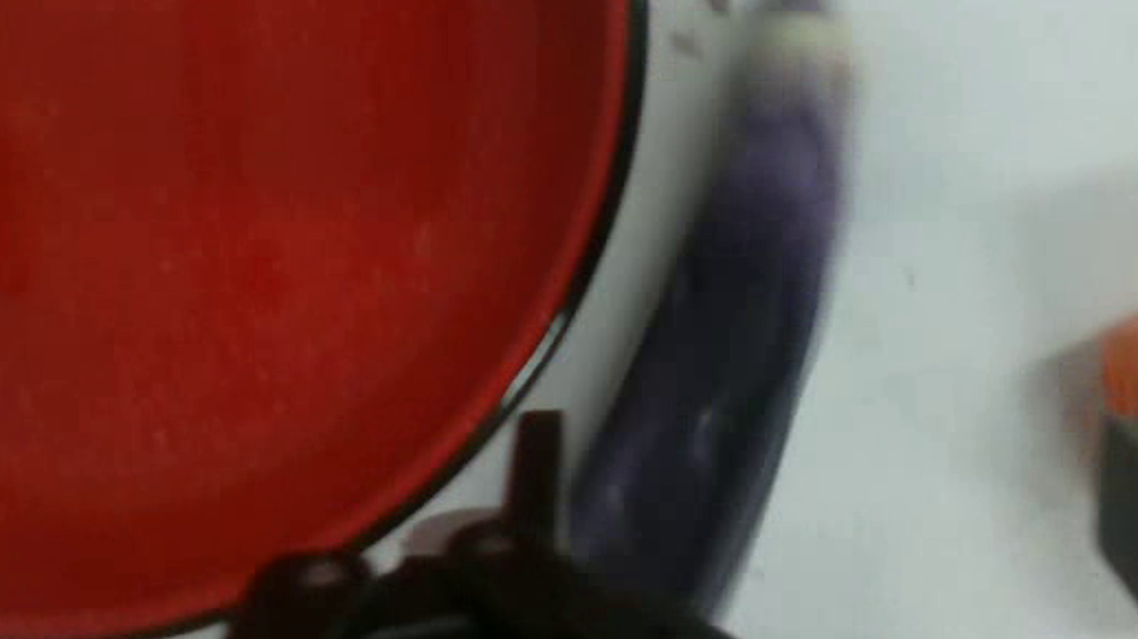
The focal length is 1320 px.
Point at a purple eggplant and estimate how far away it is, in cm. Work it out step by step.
Pixel: (673, 486)
Edge pixels: (683, 247), (823, 299)
Span in the image = √((823 − 683)² + (299 − 247)²) = 149 px
Real span ≈ 3.2 cm
Depth = focal length × real span / span in the image = 1320 × 3.2 / 149 = 28.3 cm
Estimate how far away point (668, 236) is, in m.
0.29
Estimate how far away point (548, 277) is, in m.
0.27
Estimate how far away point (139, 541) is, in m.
0.29
